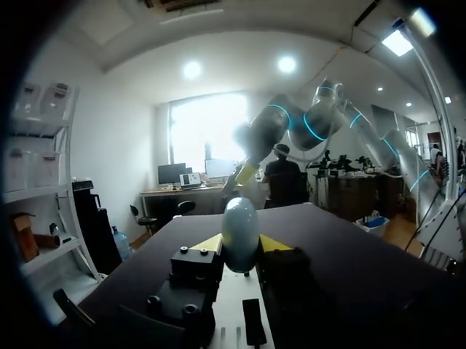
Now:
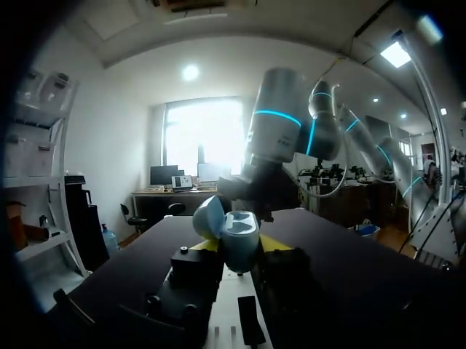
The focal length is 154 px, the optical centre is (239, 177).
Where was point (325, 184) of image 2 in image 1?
[333, 176]
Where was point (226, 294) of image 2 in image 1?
[234, 295]
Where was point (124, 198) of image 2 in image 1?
[133, 199]
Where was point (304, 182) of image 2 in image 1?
[312, 174]
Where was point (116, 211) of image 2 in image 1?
[126, 213]
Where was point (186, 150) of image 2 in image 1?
[192, 147]
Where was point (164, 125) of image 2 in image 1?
[169, 124]
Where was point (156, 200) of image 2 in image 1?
[165, 199]
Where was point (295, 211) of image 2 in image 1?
[302, 207]
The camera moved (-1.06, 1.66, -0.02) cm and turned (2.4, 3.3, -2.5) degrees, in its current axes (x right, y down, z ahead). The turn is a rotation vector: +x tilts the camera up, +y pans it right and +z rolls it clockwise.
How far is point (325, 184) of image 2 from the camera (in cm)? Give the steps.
In image 1: (333, 176)
Lens distortion: too large to triangulate
Depth ≈ 180.9 cm
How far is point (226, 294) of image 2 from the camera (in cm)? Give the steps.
In image 1: (234, 295)
Lens distortion: too large to triangulate
Depth ≈ 18.4 cm
